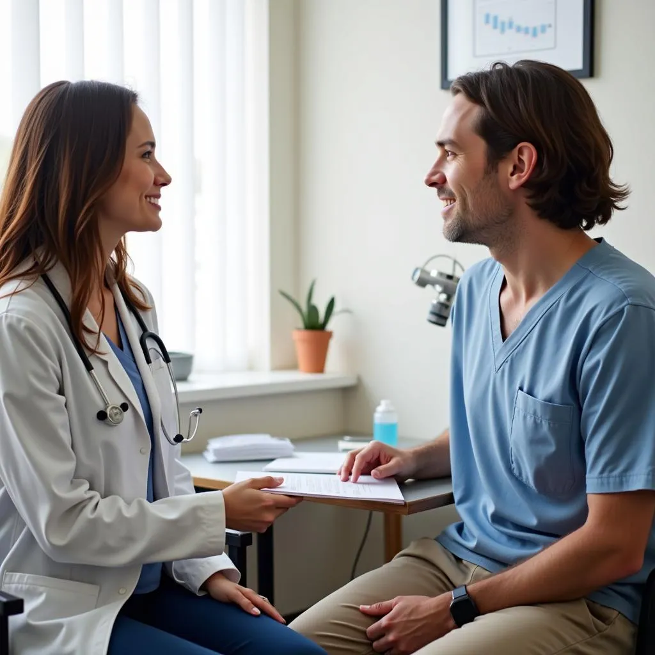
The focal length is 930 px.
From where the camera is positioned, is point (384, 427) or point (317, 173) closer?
point (384, 427)

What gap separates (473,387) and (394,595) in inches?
16.8

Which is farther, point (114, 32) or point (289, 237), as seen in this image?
point (289, 237)

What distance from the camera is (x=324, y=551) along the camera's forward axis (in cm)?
304

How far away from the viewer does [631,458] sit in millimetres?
1494

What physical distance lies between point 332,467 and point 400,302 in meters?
0.96

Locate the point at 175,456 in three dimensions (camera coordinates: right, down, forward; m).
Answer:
(-0.29, 0.25, 1.81)

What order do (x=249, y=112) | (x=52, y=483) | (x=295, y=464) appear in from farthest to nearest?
1. (x=249, y=112)
2. (x=295, y=464)
3. (x=52, y=483)

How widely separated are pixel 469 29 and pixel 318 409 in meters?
1.25

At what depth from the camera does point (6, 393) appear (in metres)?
1.42

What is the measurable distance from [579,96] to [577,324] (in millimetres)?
444

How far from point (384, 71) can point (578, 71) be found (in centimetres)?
67

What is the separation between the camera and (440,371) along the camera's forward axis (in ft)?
9.32

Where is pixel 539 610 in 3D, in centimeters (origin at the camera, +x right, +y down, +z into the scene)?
(35, 47, 154)

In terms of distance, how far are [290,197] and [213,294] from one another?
1.48 feet

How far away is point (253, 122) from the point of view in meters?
3.11

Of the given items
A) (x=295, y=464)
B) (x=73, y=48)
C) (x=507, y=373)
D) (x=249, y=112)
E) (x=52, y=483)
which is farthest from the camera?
(x=249, y=112)

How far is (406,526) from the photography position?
292 cm

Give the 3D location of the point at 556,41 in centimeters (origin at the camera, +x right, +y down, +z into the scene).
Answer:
(62, -77, 252)

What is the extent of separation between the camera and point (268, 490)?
5.88ft

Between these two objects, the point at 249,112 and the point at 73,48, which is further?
the point at 249,112

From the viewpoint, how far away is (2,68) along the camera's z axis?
2.40m

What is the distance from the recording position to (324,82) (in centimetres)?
309
